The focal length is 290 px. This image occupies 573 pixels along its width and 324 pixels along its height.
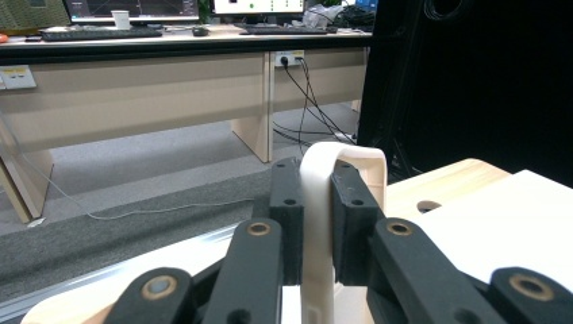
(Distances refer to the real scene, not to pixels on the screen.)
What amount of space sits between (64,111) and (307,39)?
1.051 meters

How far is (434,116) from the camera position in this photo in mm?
1313

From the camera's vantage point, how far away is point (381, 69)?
1.327 m

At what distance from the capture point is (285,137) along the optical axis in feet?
6.868

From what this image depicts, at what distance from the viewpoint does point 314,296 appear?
0.311 feet

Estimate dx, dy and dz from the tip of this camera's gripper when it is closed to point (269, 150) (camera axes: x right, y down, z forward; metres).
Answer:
(-0.113, -0.082, 1.714)

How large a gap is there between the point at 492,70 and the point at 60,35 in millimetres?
1670

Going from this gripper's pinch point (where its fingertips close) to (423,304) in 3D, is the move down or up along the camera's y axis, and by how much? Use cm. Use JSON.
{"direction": "down", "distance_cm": 1.6}

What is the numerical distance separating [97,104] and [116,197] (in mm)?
514

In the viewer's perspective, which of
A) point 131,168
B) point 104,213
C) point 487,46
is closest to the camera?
point 487,46

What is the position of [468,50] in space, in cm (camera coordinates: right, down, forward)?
(70.2, -43.2, 112.1)

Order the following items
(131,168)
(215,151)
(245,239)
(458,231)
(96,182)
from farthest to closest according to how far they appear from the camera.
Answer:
(215,151) → (131,168) → (96,182) → (458,231) → (245,239)

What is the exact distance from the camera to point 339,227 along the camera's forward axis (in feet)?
0.267

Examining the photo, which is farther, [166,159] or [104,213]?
[166,159]

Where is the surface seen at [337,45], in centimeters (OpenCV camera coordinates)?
(20.0, -46.2, 114.8)

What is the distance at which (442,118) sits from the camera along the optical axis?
1.282 m

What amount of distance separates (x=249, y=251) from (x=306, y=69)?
1.639m

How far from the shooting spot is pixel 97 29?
4.374 ft

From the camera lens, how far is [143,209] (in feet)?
4.773

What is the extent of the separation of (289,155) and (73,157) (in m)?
1.391

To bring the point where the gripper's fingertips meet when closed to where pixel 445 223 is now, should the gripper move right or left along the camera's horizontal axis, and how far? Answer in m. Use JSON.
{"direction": "right", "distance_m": 0.224}

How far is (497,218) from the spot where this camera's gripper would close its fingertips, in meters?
0.458

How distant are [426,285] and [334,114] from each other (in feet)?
7.871

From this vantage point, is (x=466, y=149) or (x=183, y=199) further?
(x=183, y=199)

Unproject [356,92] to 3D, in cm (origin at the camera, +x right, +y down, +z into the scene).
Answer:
(45.4, -45.6, 190.5)

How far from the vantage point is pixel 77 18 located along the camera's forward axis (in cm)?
135.6
